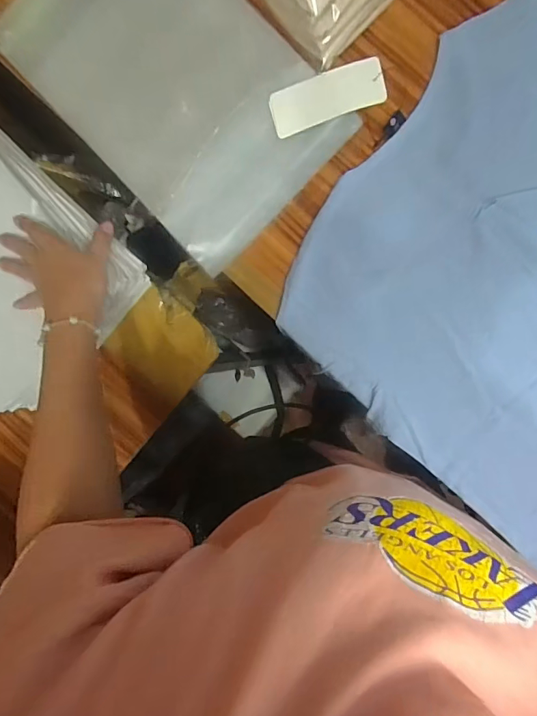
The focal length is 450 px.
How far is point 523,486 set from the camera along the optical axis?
1.473 ft

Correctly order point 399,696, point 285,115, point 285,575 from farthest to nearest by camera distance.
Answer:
point 285,115, point 285,575, point 399,696

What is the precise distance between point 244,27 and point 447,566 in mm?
554

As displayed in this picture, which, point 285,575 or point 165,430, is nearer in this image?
point 285,575

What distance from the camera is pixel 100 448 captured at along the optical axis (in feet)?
1.34

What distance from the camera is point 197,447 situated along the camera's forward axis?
1.33m

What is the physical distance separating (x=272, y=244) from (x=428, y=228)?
0.17m

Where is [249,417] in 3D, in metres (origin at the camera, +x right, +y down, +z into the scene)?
(-0.052, 0.184, 1.374)

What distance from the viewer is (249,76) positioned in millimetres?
516

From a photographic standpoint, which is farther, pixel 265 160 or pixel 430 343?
pixel 265 160

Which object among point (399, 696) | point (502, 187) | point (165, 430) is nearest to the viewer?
point (399, 696)

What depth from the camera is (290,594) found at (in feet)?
0.53

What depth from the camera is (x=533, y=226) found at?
0.45 meters

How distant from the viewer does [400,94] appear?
48.0cm

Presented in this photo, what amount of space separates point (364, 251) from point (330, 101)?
0.540ft

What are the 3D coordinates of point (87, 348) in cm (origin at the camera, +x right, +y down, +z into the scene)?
(-16.1, -0.7, 42.6)

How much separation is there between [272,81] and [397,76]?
13.2cm

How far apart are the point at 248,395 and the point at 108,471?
0.97m

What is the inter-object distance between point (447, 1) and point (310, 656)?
594 millimetres

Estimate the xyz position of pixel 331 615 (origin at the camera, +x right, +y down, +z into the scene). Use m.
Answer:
(0.023, 0.094, 0.158)

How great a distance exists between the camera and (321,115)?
1.640 feet

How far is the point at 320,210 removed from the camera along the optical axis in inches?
19.55

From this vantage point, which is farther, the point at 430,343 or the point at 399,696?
the point at 430,343
